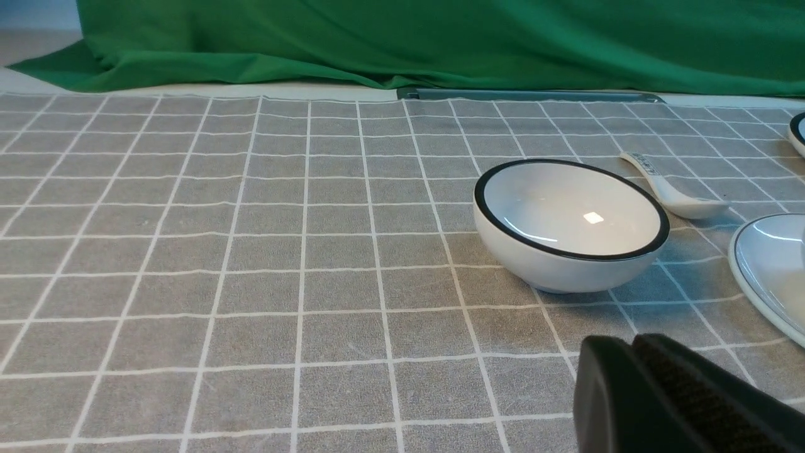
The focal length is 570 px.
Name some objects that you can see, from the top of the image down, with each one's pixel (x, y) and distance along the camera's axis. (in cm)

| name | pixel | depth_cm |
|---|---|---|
| green cloth | [734, 47] | 65.1 |
| white ceramic spoon | [682, 205] | 42.9 |
| white bowl | [559, 226] | 37.2 |
| white plate | [765, 253] | 38.0 |

